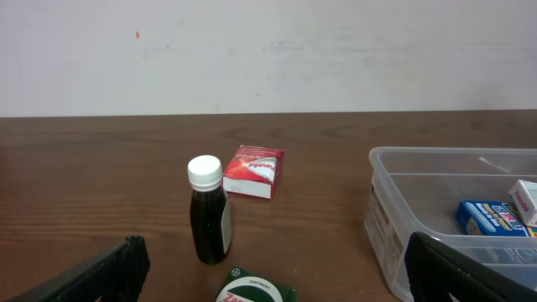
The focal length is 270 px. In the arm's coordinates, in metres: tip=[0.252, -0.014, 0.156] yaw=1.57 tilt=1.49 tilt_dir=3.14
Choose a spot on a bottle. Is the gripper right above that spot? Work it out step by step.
Bottle: at (210, 205)
Going straight down, the gripper lands: below the image
Offset right in the image ~ -0.051 m
Offset up in the image ~ 0.125 m
Image right, in the arm's axes = (cos(yaw), sin(yaw)) = (cos(1.57), sin(1.57)) = (0.001, 1.000)
Image up, in the arm's axes = (-sin(yaw), cos(yaw)) = (-1.000, 0.001)
Move = offset right * image right + offset up * image up = -0.051 * (0.001, 1.000) + 0.125 * (-1.000, 0.001) = (-0.125, -0.051) m
Goal = tip + move = (0.252, -0.014) + (-0.125, -0.051) = (0.127, -0.065) m
Length of the move = sqrt((-0.125)**2 + (-0.051)**2) = 0.135 m
Lined up (within 0.02 m)? 0.135 >= 0.02, so no
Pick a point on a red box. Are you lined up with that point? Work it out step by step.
Red box: at (252, 171)
Going straight down, the gripper lands: below the image
Offset right in the image ~ -0.018 m
Offset up in the image ~ 0.238 m
Image right, in the arm's axes = (cos(yaw), sin(yaw)) = (cos(1.57), sin(1.57)) = (0.001, 1.000)
Image up, in the arm's axes = (-sin(yaw), cos(yaw)) = (-1.000, 0.001)
Move = offset right * image right + offset up * image up = -0.018 * (0.001, 1.000) + 0.238 * (-1.000, 0.001) = (-0.238, -0.018) m
Goal = tip + move = (0.252, -0.014) + (-0.238, -0.018) = (0.014, -0.032) m
Length of the move = sqrt((-0.238)**2 + (-0.018)**2) = 0.239 m
Lined up (within 0.02 m)? 0.239 >= 0.02, so no
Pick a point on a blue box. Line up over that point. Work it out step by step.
Blue box: at (489, 218)
Going straight down, the gripper lands: below the image
Offset right in the image ~ 0.245 m
Offset up in the image ~ 0.153 m
Image right, in the arm's axes = (cos(yaw), sin(yaw)) = (cos(1.57), sin(1.57)) = (0.001, 1.000)
Image up, in the arm's axes = (-sin(yaw), cos(yaw)) = (-1.000, 0.001)
Move = offset right * image right + offset up * image up = 0.245 * (0.001, 1.000) + 0.153 * (-1.000, 0.001) = (-0.153, 0.245) m
Goal = tip + move = (0.252, -0.014) + (-0.153, 0.245) = (0.099, 0.231) m
Length of the move = sqrt((-0.153)**2 + 0.245**2) = 0.289 m
Lined up to begin with (within 0.02 m)? 0.289 >= 0.02, so no
